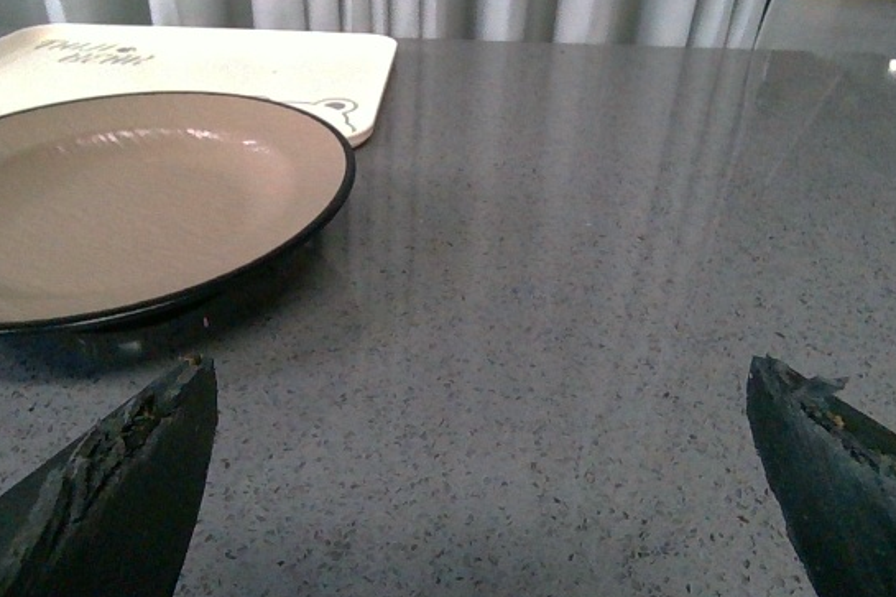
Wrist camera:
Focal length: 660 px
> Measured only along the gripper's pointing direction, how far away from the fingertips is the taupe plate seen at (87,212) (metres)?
Approximately 0.215 metres
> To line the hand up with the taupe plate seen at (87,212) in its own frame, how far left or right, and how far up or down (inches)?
6.9 inches left, then 3.5 inches down
